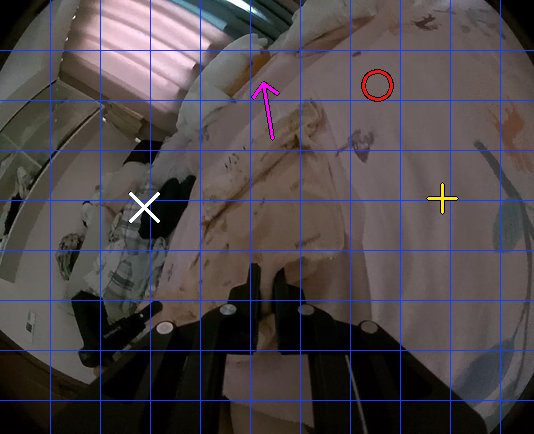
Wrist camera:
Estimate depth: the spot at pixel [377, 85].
20.4 centimetres
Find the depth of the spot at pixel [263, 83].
53.0 centimetres
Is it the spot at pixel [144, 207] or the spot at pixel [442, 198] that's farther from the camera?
The spot at pixel [144, 207]
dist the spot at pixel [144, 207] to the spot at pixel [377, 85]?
105.7 centimetres
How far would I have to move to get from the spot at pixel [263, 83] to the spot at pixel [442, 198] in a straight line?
59.9 centimetres
